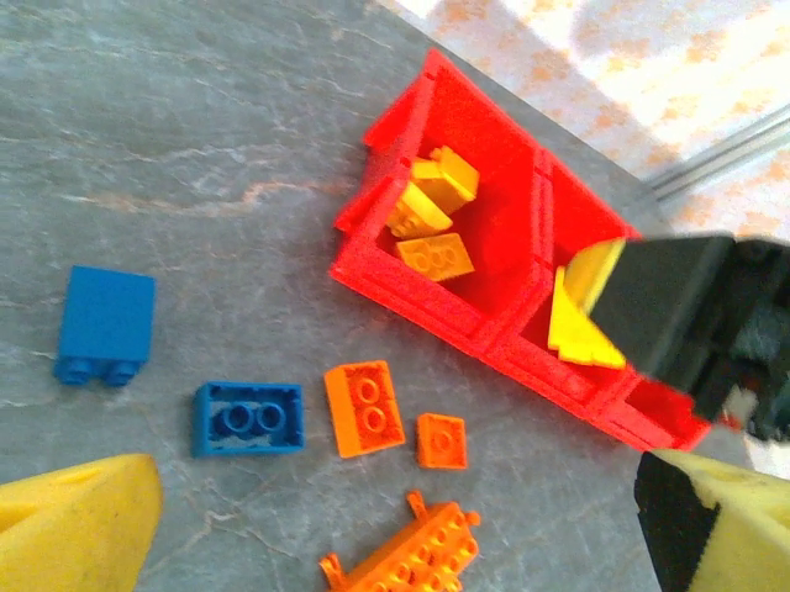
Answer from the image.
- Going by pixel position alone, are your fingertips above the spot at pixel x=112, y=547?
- yes
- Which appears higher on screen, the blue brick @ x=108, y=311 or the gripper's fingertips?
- the blue brick @ x=108, y=311
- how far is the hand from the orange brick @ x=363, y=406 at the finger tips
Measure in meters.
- 0.180 m
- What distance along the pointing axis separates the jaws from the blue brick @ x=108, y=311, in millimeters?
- 103 mm
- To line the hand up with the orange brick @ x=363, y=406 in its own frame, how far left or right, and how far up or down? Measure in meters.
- 0.018 m to the left, 0.101 m down
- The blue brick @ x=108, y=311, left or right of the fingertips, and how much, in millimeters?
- 117 mm to the left
